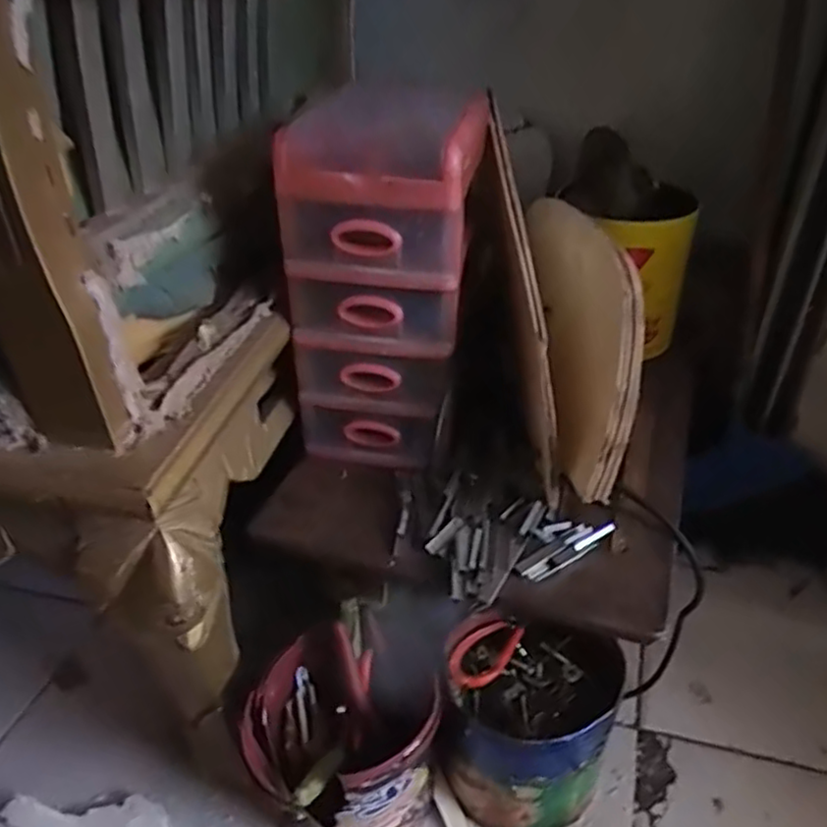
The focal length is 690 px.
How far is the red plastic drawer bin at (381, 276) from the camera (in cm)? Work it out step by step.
Opposite edges: (386, 87), (336, 458)
True size ≈ 30.8 cm
Size in pixels = √((386 - 336)² + (458 - 87)²) = 374 px
Depth = focal length × true size / size in pixels = 690 × 30.8 / 374 = 56.8 cm
